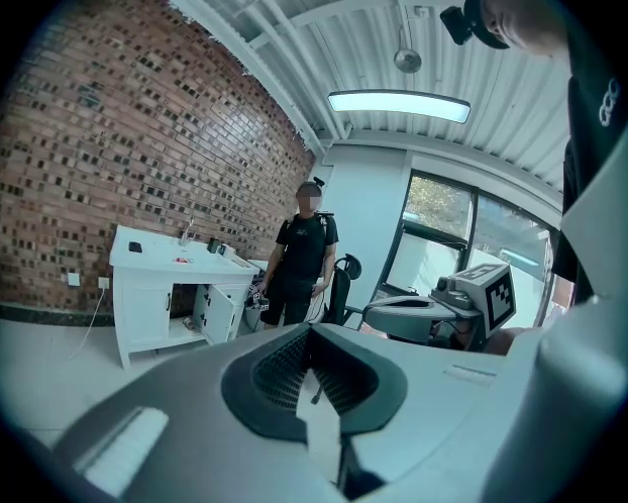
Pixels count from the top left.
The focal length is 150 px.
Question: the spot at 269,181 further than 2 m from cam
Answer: no

